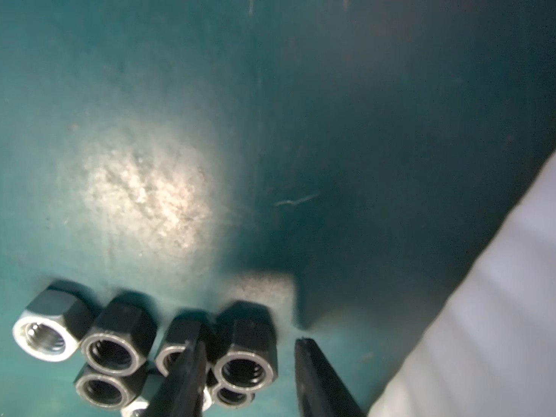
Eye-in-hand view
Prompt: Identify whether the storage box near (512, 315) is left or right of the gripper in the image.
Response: right

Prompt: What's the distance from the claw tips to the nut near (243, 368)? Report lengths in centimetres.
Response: 0.5

